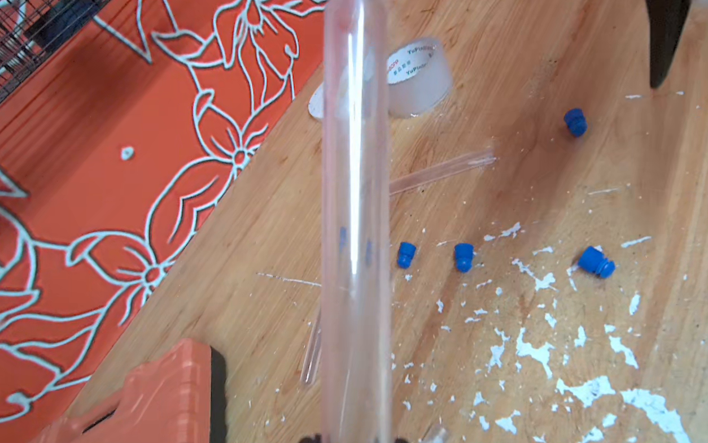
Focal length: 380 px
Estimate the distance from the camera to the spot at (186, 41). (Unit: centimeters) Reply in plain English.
From where the picture was taken, the spot at (186, 41) is about 60.2cm away.

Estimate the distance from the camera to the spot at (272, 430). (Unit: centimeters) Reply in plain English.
From where the picture was taken, the spot at (272, 430) is about 33.0cm away.

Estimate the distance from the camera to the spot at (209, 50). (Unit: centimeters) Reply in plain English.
From where the picture was taken, the spot at (209, 50) is about 63.1cm away.

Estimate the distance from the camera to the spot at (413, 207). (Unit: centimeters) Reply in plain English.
From where the picture was taken, the spot at (413, 207) is about 40.2cm away.

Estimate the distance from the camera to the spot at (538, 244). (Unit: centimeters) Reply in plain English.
From where the picture was taken, the spot at (538, 244) is about 30.6cm away.

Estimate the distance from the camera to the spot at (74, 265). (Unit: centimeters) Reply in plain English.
From where the picture was taken, the spot at (74, 265) is about 53.0cm away.

